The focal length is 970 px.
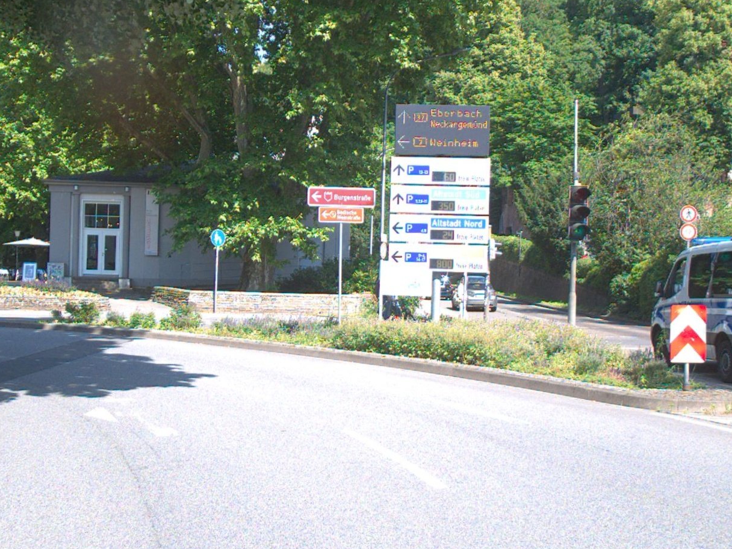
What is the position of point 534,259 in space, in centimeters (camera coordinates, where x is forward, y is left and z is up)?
(6477, -1101, 90)

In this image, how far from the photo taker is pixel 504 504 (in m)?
6.94

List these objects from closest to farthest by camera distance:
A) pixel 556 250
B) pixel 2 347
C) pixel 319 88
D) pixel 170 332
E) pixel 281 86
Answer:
pixel 2 347 < pixel 170 332 < pixel 319 88 < pixel 281 86 < pixel 556 250

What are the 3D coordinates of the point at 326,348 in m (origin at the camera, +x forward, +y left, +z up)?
(19.94, 0.82, -1.46)

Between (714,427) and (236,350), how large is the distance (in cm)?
1180

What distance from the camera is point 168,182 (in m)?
43.1

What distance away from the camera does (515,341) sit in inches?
686

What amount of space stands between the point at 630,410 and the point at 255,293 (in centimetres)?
2504

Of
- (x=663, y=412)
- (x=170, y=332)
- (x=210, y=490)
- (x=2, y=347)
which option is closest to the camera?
(x=210, y=490)

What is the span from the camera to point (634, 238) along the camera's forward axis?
45.4m

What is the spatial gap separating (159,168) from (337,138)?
8791mm

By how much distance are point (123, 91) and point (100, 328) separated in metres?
23.9

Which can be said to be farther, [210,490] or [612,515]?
[210,490]

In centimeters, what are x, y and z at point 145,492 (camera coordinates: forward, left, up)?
(715, 165, -156)

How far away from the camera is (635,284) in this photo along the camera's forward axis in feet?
136

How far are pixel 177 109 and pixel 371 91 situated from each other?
390 inches

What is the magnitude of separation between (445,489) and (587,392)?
712 centimetres

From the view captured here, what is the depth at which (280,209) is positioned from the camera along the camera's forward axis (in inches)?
1605

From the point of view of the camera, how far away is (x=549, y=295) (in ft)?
195

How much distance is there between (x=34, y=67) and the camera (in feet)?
119

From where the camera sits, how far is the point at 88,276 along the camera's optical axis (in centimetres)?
4720

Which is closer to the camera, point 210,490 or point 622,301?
point 210,490

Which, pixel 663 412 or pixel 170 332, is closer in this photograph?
pixel 663 412
